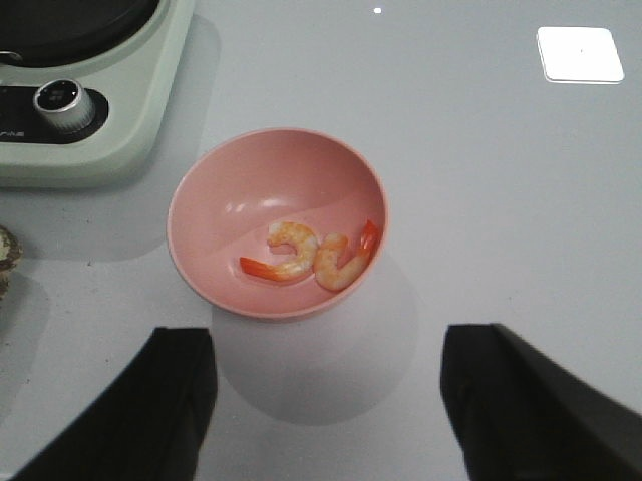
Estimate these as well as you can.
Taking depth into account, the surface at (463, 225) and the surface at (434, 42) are 194 millimeters apart.
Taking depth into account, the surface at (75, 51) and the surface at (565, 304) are 387 millimeters apart.
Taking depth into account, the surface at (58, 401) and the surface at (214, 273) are 122 millimeters apart.
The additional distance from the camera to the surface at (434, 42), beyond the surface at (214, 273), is 136 millimeters.
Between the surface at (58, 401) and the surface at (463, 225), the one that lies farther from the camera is the surface at (463, 225).
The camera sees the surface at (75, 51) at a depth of 366 millimeters.
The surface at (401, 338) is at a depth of 320 millimeters.
